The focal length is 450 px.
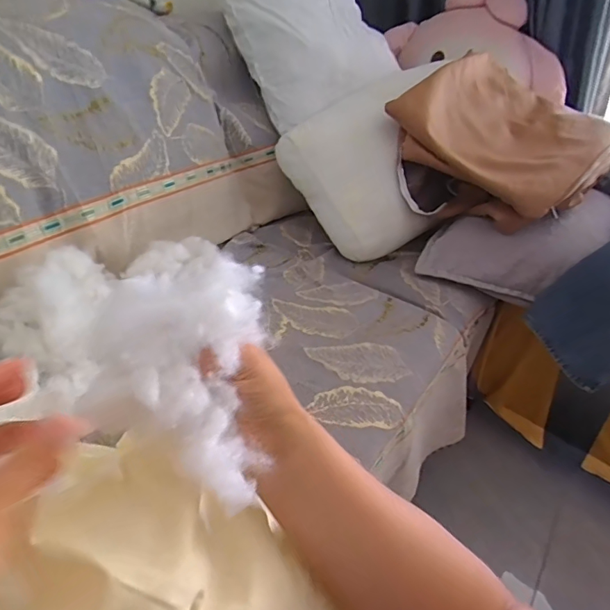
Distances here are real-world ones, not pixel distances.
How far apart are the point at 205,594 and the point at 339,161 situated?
0.91 meters

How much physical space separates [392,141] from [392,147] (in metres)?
0.01

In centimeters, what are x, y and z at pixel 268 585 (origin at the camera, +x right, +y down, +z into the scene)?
(-2.3, 17.8, 28.9)

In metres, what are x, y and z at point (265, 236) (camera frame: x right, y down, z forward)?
(-0.103, -0.180, 1.184)

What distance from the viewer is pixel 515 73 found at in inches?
55.71

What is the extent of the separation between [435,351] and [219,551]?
0.63 m

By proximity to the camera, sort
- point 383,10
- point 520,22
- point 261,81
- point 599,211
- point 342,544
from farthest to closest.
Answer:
point 383,10 → point 520,22 → point 261,81 → point 599,211 → point 342,544

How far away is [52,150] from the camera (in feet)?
2.57

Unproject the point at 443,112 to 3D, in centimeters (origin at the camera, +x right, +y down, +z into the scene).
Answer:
(32.5, -45.0, 104.9)

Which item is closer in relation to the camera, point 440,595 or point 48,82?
point 440,595

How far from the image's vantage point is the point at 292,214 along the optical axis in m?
1.25

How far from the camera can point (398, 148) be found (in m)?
1.06

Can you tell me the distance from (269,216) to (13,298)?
2.221 feet

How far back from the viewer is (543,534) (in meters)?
1.07

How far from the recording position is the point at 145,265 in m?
0.78

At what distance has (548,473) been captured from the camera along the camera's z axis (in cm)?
117.9

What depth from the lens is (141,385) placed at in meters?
0.25

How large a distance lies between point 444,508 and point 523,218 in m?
0.70

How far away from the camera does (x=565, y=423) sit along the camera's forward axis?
1.14 meters

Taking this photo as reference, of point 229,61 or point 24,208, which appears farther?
point 229,61

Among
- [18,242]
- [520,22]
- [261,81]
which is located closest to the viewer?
[18,242]

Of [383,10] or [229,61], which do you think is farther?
[383,10]

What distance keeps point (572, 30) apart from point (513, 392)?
1.08m
